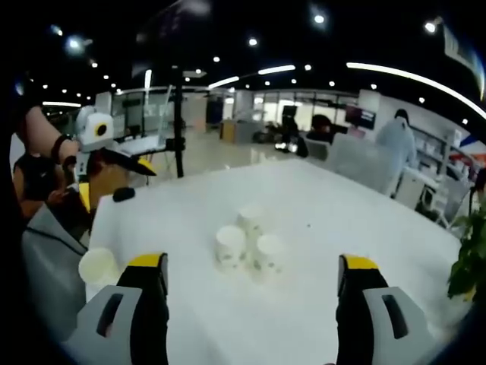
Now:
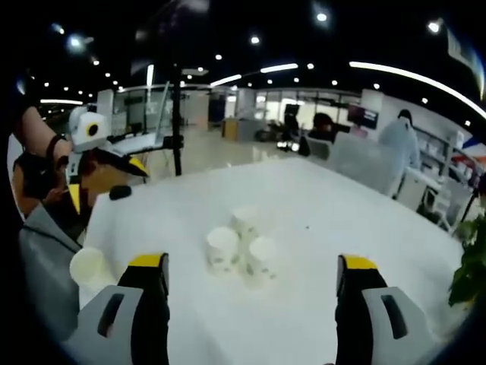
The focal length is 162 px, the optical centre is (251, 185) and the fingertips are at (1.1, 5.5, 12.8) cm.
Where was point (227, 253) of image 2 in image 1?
[235, 250]
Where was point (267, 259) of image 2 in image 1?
[273, 255]
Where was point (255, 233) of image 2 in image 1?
[259, 231]
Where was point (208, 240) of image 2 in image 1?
[217, 238]
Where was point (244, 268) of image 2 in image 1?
[251, 264]
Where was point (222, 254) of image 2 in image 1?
[231, 251]
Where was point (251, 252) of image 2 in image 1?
[259, 248]
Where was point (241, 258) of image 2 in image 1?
[247, 256]
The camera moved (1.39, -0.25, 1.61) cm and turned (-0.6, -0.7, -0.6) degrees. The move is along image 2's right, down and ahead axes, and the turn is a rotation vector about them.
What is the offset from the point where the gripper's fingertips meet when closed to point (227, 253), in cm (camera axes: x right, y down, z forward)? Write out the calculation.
Match in image 1: (235, 250)
Lens distortion: small
Corrected for the turn = (235, 250) rotated by (0.6, 0.7, 0.6) degrees = (236, 248)
Disparity in x = 236 − 227 = 9 px, too small to triangulate
Estimated depth ≈ 23.5 cm
Right of the camera ≈ -3.7 cm
Down from the camera ≈ 10.6 cm
Offset = (right, down, depth) − fingertips = (-3.7, 10.6, 23.5) − (1.1, 5.5, 12.8) = (-4.8, 5.1, 10.7) cm
Between the fingers? no
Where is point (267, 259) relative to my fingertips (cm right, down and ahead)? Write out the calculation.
Match in image 1: (273, 255)
Lens distortion: small
Corrected for the turn = (273, 255) rotated by (0.6, 0.7, 0.6) degrees = (274, 253)
Disparity in x = 274 − 267 = 7 px, too small to triangulate
Estimated depth ≈ 21.8 cm
Right of the camera ≈ 2.3 cm
Down from the camera ≈ 10.8 cm
Offset = (right, down, depth) − fingertips = (2.3, 10.8, 21.8) − (1.1, 5.5, 12.8) = (1.2, 5.3, 9.0) cm
Between the fingers? no
